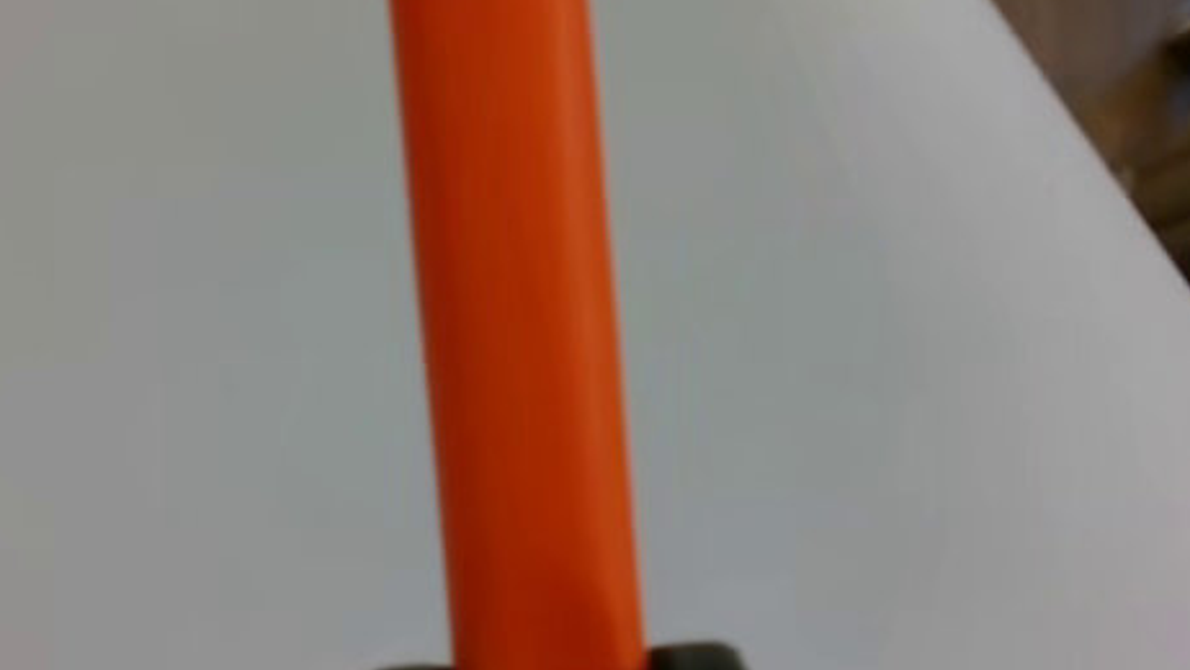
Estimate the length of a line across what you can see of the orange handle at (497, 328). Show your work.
True size ≈ 1.3 cm
Edge pixels: (425, 335), (613, 317)
Apparent size = √((613 - 425)² + (335 - 317)²) = 189 px
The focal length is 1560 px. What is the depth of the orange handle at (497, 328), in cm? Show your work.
Depth = focal length · true size / apparent size = 1560 · 1.3 / 189 = 10.7 cm
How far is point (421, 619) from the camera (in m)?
0.338
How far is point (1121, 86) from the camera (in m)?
1.782
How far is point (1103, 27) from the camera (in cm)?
180.0
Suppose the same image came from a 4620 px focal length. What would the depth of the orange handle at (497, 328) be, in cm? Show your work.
Depth = focal length · true size / apparent size = 4620 · 1.3 / 189 = 31.8 cm
